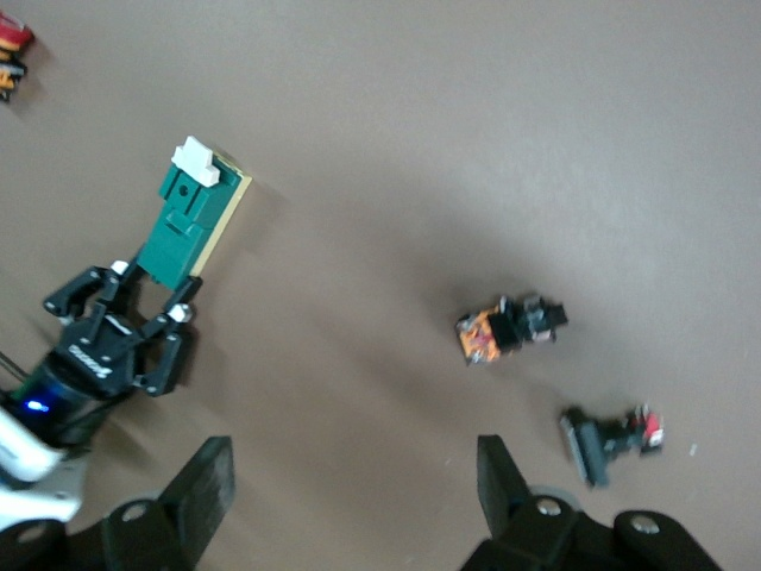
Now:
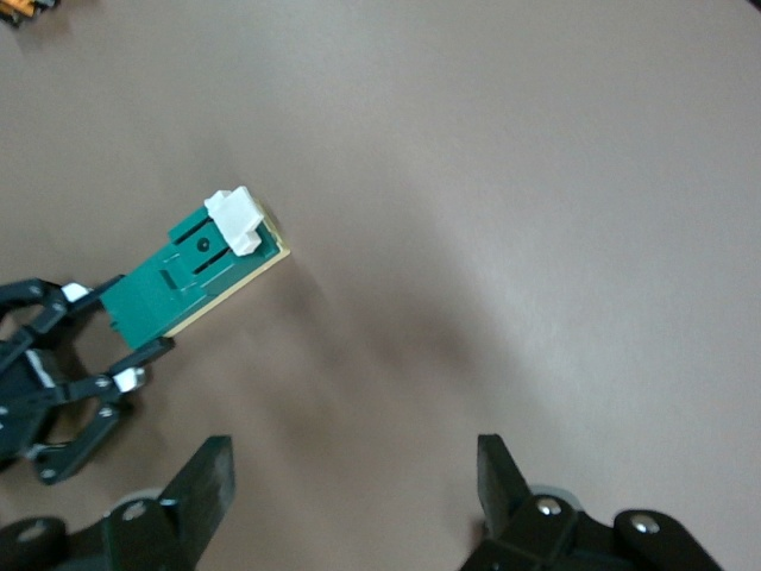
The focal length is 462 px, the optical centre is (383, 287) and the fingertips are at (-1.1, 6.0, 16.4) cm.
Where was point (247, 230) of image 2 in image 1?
[205, 165]
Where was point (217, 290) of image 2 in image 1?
[209, 224]
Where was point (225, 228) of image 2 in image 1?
[191, 171]
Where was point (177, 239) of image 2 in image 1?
[166, 195]
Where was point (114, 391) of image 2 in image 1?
[172, 323]
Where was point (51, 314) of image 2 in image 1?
[111, 286]
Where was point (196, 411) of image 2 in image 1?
[238, 325]
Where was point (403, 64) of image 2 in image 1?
out of view
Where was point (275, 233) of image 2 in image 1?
[234, 167]
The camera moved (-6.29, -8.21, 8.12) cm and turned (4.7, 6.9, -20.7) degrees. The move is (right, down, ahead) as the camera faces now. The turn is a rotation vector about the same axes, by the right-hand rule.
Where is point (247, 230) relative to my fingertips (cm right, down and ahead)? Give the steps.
Same point in image 1: (205, 165)
Lens distortion: small
Without the rotation = (205, 165) rotated by (-4.7, -6.9, 20.7) degrees = (195, 133)
Disparity in y = 133 − 230 = -97 px
Pixels from centre = 133 − 287 = -154 px
Depth = (focal length × move down − pixels from centre × move ahead) ÷ disparity = (462 × (-8.21) − (-154) × 8.12) ÷ (-97) = (-3793.02 − (-1250.48)) ÷ (-97) = -2542.54 ÷ (-97) = 26.2 cm
Right of the camera = (x − centre x) × depth ÷ focal length = (247 − 383) × 26.2 ÷ 462 = -7.7 cm
Down from the camera = (y − centre y) × depth ÷ focal length = (230 − 287) × 26.2 ÷ 462 = -3.2 cm
From the fingertips = (right, down, depth) − fingertips = (-7.7, -3.2, 26.2) − (-1.1, 6.0, 16.4) = (-6.6, -9.2, 9.8) cm
If I closed now, would that point be between the fingertips? no
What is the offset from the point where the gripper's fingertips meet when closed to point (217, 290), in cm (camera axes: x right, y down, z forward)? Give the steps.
Same point in image 1: (209, 224)
Lens distortion: small
Without the rotation = (209, 224) rotated by (-4.7, -6.9, 20.7) degrees = (175, 190)
Disparity in y = 190 − 290 = -100 px
Pixels from centre = 190 − 287 = -97 px
Depth = (focal length × move down − pixels from centre × move ahead) ÷ disparity = (462 × (-8.21) − (-97) × 8.12) ÷ (-100) = (-3793.02 − (-787.64)) ÷ (-100) = -3005.38 ÷ (-100) = 30.1 cm
Right of the camera = (x − centre x) × depth ÷ focal length = (217 − 383) × 30.1 ÷ 462 = -10.8 cm
Down from the camera = (y − centre y) × depth ÷ focal length = (290 − 287) × 30.1 ÷ 462 = 0.2 cm
From the fingertips = (right, down, depth) − fingertips = (-10.8, 0.2, 30.1) − (-1.1, 6.0, 16.4) = (-9.7, -5.8, 13.7) cm
If I closed now, would that point be between the fingertips? no
